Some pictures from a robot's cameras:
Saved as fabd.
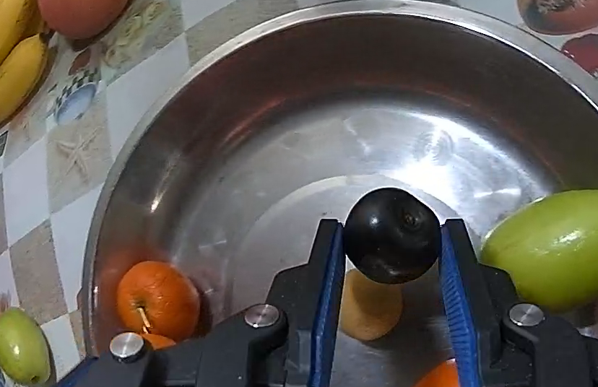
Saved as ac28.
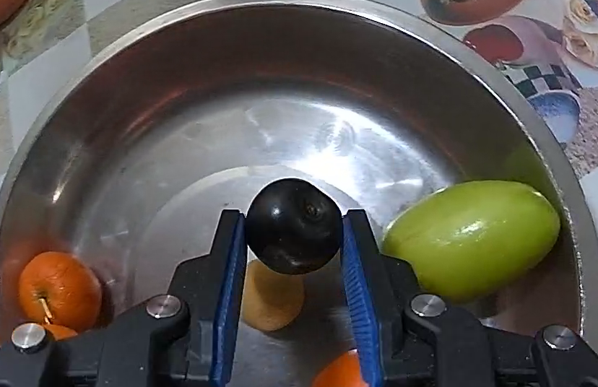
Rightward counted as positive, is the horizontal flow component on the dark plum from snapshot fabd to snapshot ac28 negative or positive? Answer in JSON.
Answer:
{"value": "negative"}
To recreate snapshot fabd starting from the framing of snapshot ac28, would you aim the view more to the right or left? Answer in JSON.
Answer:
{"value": "left"}
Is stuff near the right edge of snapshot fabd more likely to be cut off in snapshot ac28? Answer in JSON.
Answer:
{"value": "no"}
